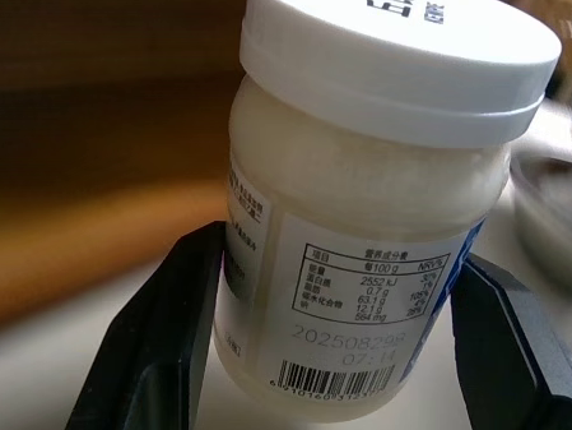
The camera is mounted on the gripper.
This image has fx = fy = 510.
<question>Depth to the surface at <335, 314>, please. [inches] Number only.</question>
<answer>3.6</answer>
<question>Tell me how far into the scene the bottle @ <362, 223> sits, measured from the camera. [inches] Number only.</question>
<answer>3.1</answer>
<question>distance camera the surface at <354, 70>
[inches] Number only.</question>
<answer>2.6</answer>
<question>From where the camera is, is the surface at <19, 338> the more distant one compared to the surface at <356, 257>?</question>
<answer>yes</answer>
